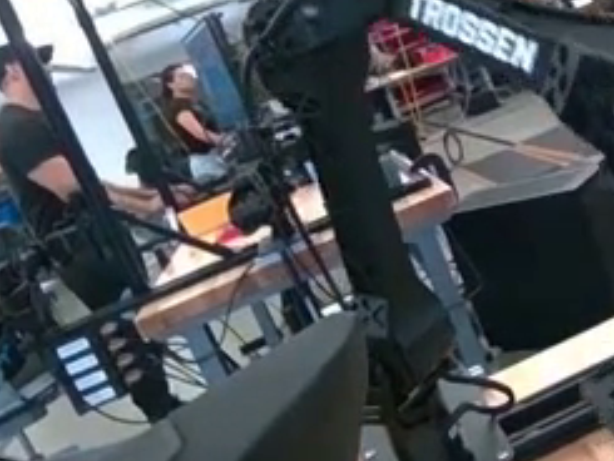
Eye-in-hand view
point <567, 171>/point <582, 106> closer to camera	Point <582, 106>
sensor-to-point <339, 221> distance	629 mm
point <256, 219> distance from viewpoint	2097 mm
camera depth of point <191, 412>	78 mm
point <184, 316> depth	1975 mm
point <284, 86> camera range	594 mm
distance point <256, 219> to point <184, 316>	300 mm
